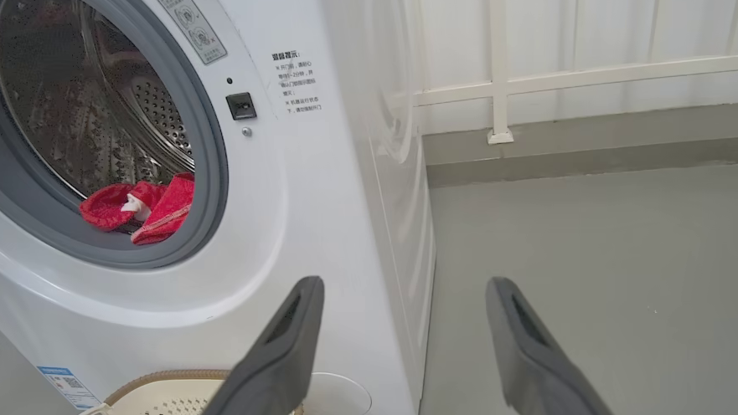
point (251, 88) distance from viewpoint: 37 cm
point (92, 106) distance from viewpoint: 77 cm
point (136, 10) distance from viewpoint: 36 cm
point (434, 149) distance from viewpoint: 131 cm
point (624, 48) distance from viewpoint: 116 cm
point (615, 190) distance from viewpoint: 102 cm
